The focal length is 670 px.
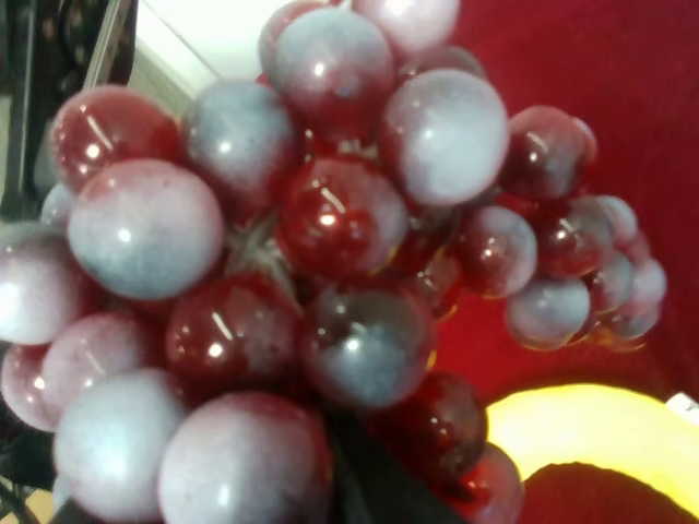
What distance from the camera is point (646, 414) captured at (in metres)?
0.35

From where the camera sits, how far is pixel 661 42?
38.9 cm

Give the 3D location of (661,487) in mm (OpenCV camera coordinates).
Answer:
(157, 109, 349)

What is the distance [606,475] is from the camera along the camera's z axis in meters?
0.37

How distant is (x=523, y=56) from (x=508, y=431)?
24.4 centimetres

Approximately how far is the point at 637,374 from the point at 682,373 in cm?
2.2

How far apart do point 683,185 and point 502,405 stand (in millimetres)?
161

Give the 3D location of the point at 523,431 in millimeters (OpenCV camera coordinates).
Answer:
(97, 90, 390)

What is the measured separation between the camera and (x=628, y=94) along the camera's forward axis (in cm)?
39.9

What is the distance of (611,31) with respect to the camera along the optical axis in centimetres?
41.1

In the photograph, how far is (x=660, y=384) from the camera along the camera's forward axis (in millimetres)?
358

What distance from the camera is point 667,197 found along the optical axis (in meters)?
0.38

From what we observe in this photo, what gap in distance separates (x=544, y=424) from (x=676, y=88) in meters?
0.20

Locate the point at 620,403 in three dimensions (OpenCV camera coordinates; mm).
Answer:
(143, 68, 364)

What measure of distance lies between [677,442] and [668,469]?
15 mm

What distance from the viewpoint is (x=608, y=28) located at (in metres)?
0.41

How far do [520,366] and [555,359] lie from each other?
0.070 ft

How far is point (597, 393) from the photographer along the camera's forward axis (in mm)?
373
